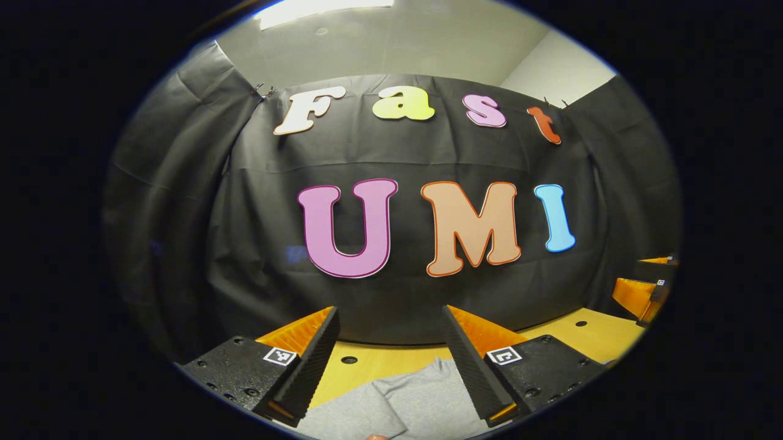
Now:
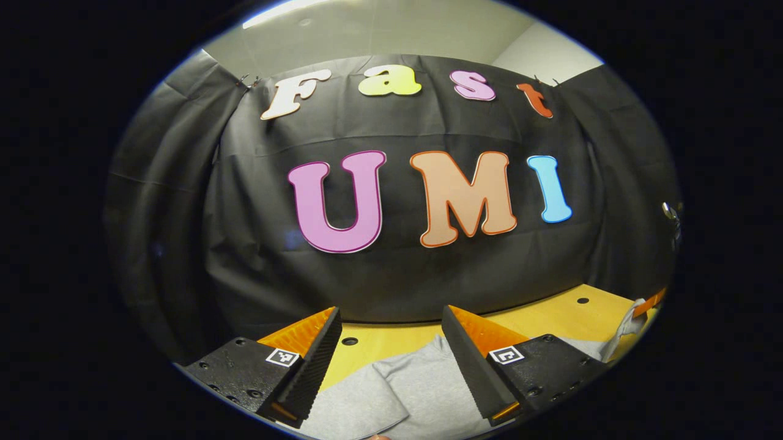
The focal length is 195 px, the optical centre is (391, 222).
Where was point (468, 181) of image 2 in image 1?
[477, 212]
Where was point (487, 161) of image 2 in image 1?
[496, 191]
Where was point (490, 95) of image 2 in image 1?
[501, 121]
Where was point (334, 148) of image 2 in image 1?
[346, 172]
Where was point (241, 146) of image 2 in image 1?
[253, 160]
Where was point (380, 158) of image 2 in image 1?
[392, 187]
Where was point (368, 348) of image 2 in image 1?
[368, 367]
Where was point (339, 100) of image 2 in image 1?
[353, 121]
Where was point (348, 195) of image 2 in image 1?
[357, 221]
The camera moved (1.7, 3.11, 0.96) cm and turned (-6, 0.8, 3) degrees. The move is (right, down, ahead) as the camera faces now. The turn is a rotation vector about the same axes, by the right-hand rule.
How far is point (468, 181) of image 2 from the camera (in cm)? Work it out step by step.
Match in image 1: (477, 212)
Lens distortion: too large to triangulate
Estimated depth ≈ 53.2 cm
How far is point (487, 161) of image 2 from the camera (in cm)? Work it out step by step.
Match in image 1: (496, 191)
Lens distortion: too large to triangulate
Estimated depth ≈ 52.9 cm
